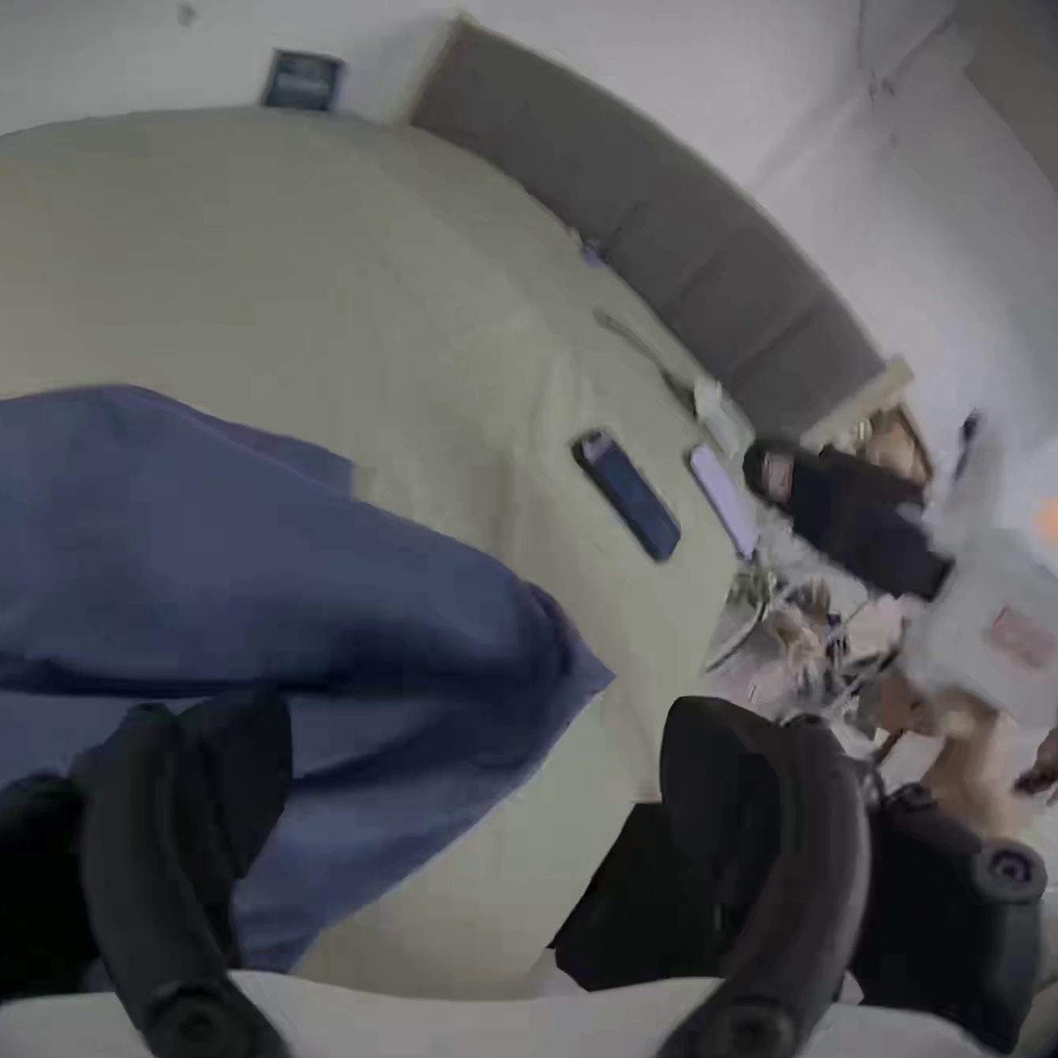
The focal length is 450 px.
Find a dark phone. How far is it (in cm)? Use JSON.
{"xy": [597, 449], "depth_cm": 43.2}
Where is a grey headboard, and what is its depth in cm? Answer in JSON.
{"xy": [723, 277], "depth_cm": 61.0}
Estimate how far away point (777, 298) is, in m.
0.571
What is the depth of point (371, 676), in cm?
21.1
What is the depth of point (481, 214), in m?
0.584
